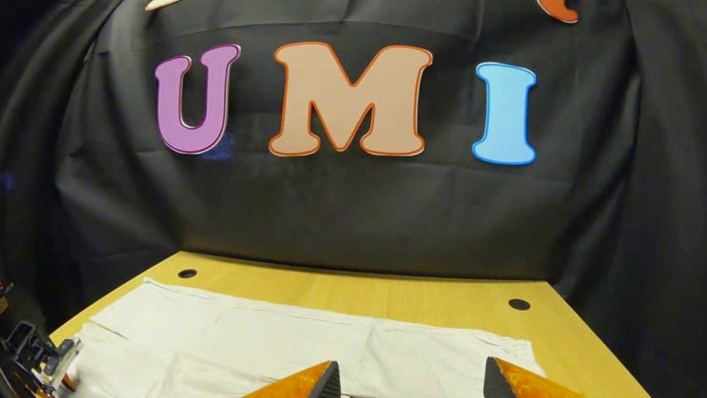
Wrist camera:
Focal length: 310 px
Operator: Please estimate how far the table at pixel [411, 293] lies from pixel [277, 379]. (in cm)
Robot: 37.5 cm.
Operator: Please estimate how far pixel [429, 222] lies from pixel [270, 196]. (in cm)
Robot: 39.4 cm.
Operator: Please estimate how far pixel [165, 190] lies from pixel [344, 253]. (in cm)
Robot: 57.6 cm.
